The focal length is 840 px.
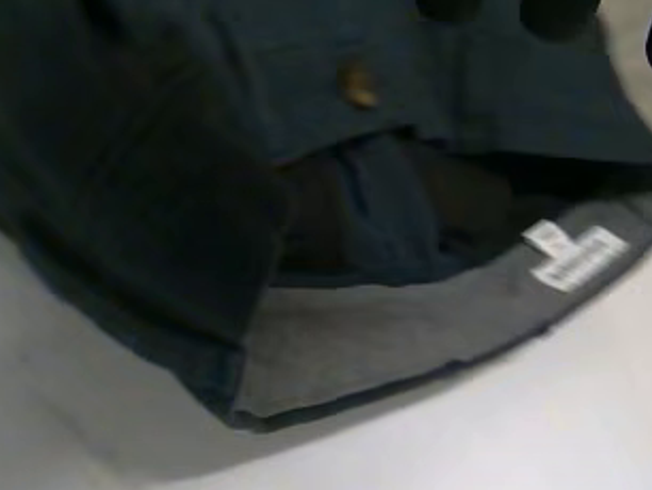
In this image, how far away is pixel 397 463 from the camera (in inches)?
10.78

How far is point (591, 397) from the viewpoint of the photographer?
398 mm

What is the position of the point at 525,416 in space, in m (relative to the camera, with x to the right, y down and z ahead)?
(0.082, 0.071, 0.346)

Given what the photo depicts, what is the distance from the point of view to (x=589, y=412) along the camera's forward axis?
1.278ft

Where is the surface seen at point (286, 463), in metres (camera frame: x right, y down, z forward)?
(-0.011, 0.062, 0.238)

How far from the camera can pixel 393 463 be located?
272 millimetres

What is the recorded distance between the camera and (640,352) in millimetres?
470

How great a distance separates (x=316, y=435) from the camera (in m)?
0.25

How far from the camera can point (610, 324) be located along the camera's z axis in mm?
455

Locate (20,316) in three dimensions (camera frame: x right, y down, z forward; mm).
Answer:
(-72, 17, 198)

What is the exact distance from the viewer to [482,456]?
310 millimetres

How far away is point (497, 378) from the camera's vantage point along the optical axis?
13.49 inches
